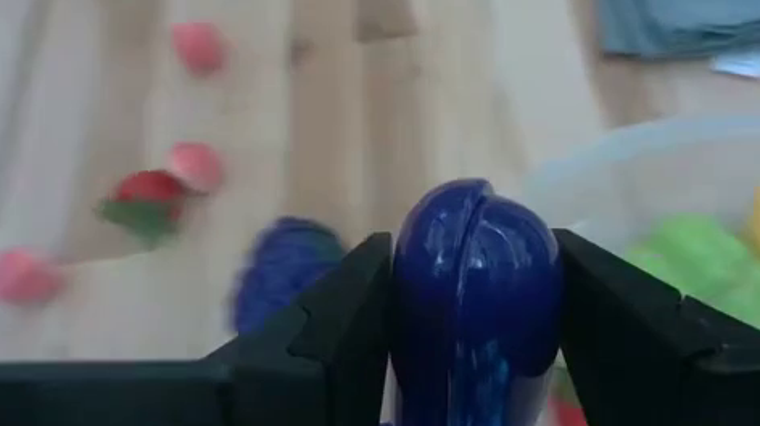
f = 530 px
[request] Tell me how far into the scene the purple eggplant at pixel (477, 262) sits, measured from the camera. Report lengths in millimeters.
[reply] 82
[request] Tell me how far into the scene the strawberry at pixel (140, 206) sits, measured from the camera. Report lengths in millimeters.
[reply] 267
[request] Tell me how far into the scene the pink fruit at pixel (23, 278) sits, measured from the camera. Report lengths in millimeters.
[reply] 265
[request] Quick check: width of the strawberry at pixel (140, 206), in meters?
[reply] 0.036
